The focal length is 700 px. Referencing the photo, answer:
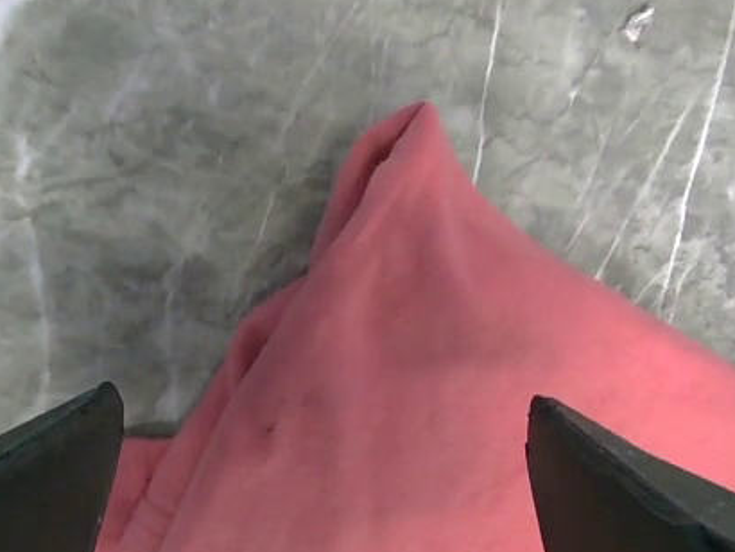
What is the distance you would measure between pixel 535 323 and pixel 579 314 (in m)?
0.02

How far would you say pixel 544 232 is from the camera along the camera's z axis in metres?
0.24

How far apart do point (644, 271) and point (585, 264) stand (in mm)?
30

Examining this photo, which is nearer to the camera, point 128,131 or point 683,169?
point 128,131

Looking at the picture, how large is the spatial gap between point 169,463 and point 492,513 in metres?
0.10

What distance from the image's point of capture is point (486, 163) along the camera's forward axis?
0.23 meters

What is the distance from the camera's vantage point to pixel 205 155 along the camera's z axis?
0.618 feet

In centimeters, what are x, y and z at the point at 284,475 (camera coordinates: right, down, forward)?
(-2.2, 5.3, 18.1)

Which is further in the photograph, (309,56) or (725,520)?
(309,56)

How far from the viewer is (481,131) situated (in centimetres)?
22.3

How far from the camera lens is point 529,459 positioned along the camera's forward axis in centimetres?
14.6

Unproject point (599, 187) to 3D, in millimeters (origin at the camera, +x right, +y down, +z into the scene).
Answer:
(81, -31, 249)

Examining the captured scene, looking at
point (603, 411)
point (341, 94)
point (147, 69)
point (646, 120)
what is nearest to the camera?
point (147, 69)

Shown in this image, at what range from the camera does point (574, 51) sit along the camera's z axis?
0.23m

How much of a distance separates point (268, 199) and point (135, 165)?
0.04 m

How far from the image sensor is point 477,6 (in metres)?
0.21

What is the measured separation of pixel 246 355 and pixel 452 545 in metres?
0.09

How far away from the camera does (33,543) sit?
105mm

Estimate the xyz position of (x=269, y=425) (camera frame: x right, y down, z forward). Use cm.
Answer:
(-2.5, 3.8, 17.6)

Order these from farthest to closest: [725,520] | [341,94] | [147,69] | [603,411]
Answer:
[603,411] > [341,94] > [147,69] > [725,520]

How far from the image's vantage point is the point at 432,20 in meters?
0.21

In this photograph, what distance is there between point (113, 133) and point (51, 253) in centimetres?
3.4

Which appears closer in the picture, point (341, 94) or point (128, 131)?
point (128, 131)
